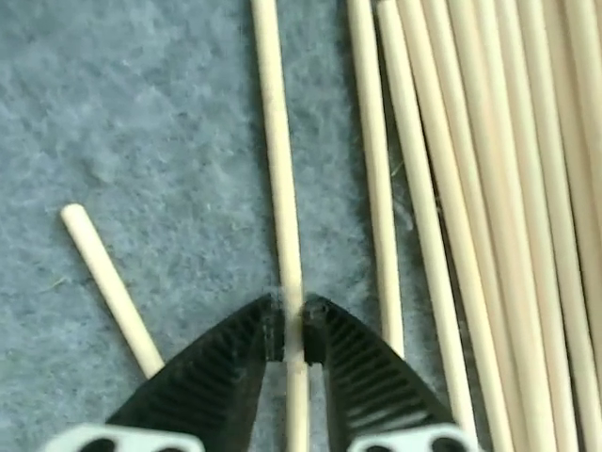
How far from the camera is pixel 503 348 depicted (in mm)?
118

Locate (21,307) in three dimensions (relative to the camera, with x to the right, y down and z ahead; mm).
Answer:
(-80, 22, 117)

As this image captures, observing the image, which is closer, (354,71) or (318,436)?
(354,71)

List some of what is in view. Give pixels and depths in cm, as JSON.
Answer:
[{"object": "single chopstick", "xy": [278, 170], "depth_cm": 10.7}]

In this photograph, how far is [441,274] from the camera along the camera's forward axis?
0.112 meters

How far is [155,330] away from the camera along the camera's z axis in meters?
0.119

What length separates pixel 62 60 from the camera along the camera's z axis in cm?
10.3

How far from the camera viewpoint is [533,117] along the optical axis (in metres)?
0.105

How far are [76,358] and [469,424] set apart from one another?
114mm

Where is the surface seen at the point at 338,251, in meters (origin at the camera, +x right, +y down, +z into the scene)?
(0.007, 0.007, 0.114)

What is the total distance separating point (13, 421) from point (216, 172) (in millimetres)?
97

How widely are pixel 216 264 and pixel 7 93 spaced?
6.6 cm

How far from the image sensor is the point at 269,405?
0.408ft

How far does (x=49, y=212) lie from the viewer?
0.111 metres

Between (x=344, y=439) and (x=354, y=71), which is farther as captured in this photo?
(x=354, y=71)

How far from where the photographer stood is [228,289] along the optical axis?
0.116 metres

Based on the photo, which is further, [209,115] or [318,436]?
[318,436]

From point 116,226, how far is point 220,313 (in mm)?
36
